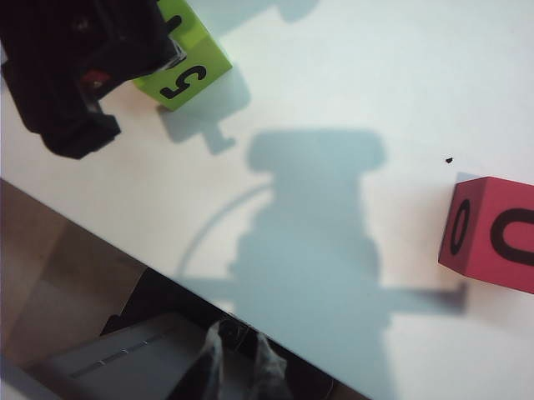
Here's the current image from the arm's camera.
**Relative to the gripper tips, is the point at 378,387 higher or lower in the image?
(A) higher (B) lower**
B

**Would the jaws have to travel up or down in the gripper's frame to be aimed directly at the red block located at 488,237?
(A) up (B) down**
B

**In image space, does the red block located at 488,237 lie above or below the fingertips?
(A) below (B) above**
B

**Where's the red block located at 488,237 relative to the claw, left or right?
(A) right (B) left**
A

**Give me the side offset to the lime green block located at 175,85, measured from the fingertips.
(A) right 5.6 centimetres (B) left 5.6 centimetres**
B

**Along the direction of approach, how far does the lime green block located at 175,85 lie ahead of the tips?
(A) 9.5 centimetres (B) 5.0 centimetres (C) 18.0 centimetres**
C

